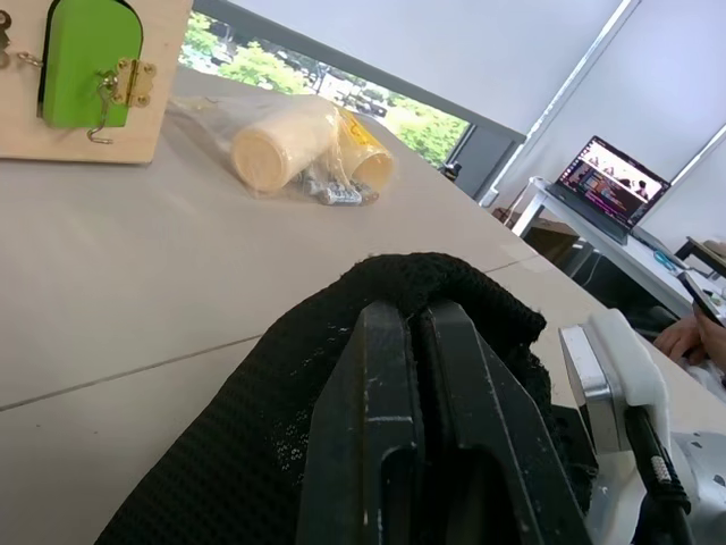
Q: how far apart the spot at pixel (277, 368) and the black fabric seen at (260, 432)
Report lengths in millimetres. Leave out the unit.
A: 15
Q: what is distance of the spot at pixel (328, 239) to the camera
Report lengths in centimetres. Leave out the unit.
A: 35.4
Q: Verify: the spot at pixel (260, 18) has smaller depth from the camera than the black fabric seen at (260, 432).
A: Nope
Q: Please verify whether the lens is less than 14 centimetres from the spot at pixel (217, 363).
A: Nope
